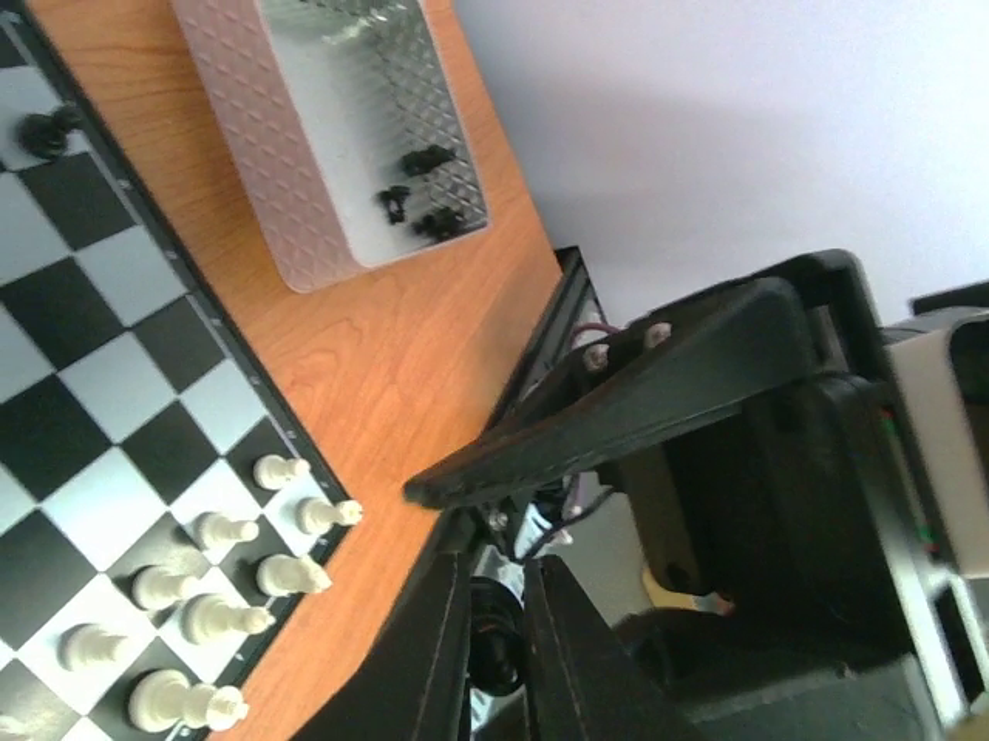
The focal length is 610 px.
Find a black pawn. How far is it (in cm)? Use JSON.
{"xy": [42, 135], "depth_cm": 21.2}
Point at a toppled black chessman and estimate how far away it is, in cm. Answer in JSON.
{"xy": [424, 161], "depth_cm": 44.9}
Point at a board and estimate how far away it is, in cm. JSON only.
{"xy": [142, 409], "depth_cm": 23.2}
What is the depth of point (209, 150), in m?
0.30
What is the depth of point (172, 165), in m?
0.28
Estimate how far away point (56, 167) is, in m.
0.22
